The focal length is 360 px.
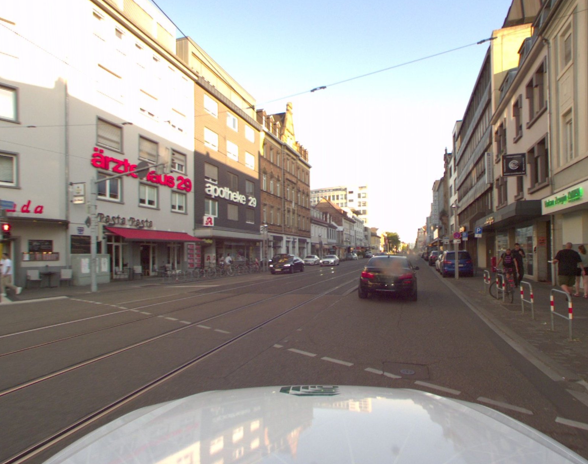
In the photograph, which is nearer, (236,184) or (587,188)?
(587,188)

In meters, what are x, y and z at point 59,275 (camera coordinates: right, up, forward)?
(-11.67, -2.18, 18.12)

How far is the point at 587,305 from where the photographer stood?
979 centimetres

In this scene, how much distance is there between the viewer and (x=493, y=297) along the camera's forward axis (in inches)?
476

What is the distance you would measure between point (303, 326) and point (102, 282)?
17.0 meters

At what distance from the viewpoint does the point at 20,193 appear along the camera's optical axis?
1757 cm

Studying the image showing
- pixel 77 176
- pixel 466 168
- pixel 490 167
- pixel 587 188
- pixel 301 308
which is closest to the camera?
pixel 301 308

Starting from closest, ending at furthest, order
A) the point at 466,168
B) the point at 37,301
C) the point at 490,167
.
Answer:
1. the point at 37,301
2. the point at 490,167
3. the point at 466,168

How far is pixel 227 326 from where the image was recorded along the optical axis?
24.6 ft

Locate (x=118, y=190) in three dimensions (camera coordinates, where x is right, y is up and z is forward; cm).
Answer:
(-1081, 249, 2267)

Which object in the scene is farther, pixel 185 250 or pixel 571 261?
pixel 185 250

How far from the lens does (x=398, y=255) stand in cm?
1239

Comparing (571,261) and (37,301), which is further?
(37,301)

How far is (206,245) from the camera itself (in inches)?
1236

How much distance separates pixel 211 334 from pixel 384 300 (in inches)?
258

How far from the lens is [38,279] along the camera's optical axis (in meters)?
17.6

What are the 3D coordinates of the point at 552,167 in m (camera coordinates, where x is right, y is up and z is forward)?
(11.27, 2.76, 15.45)

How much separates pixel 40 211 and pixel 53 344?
43.2 feet

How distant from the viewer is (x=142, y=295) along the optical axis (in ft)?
47.5

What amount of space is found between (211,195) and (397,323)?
26.7m

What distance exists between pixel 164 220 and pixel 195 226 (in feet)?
12.2

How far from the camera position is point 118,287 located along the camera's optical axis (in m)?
18.3

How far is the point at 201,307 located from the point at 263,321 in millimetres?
3097
